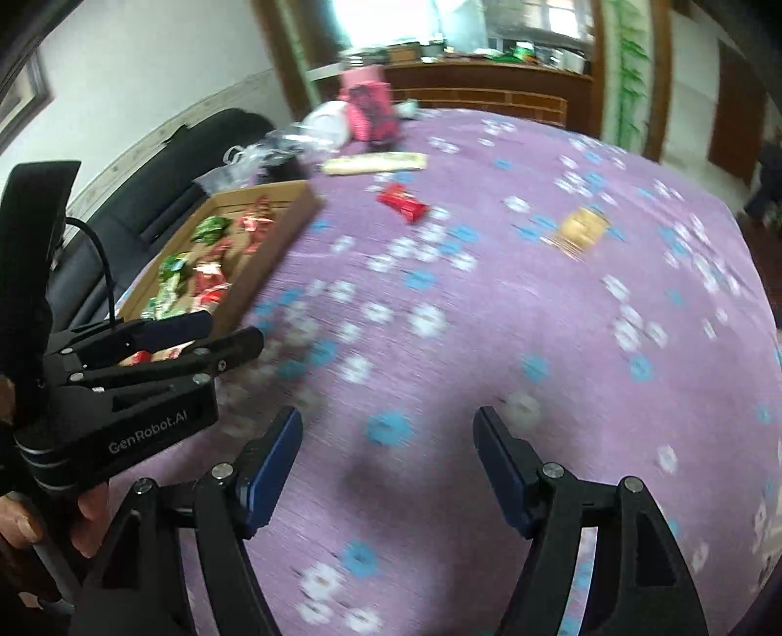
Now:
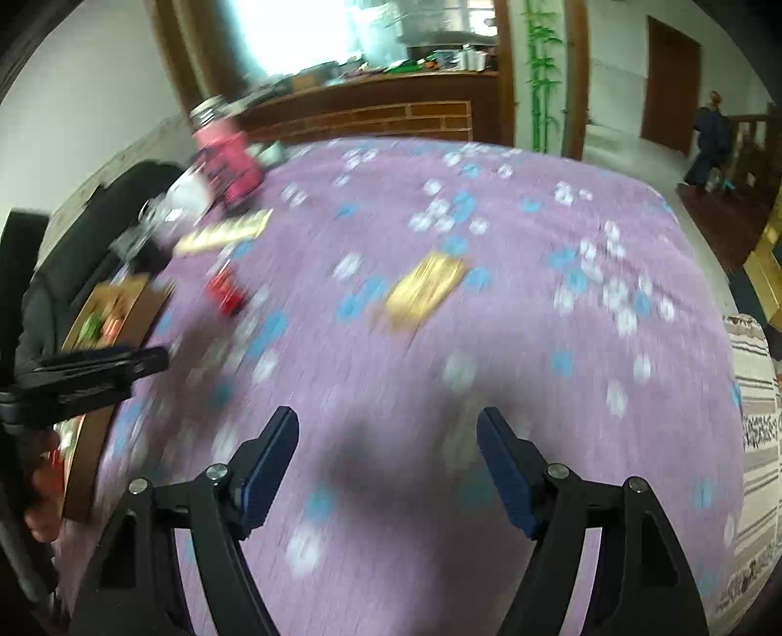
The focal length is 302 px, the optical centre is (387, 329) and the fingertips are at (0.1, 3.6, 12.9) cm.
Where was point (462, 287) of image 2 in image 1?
[606, 235]
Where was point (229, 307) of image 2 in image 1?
[412, 216]
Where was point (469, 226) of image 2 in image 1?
[602, 196]
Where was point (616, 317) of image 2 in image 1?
[705, 279]
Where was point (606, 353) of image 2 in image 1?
[701, 300]
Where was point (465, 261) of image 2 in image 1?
[604, 219]
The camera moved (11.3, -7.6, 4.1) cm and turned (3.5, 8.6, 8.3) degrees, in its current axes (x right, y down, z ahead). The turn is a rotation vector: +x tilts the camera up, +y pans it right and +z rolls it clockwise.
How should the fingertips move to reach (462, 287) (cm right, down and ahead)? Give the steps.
Same point in image 1: (606, 235)
Lens distortion: too large to triangulate
Estimated depth ~ 23.0 cm
Right of the camera ~ 5.9 cm
Down from the camera ~ -3.3 cm
Offset = (right, down, depth) - fingertips = (5.9, -3.3, 23.0) - (0.1, 3.6, 12.9) = (5.8, -6.9, 10.1) cm
Between the fingers? no
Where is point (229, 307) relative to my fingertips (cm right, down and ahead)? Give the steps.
Same point in image 1: (412, 216)
Lens distortion: too large to triangulate
Estimated depth ~ 25.1 cm
Right of the camera ~ -14.6 cm
Down from the camera ~ -2.0 cm
Offset = (right, down, depth) - fingertips = (-14.6, -2.0, 25.1) - (0.1, 3.6, 12.9) = (-14.7, -5.6, 12.2) cm
Between the fingers? no
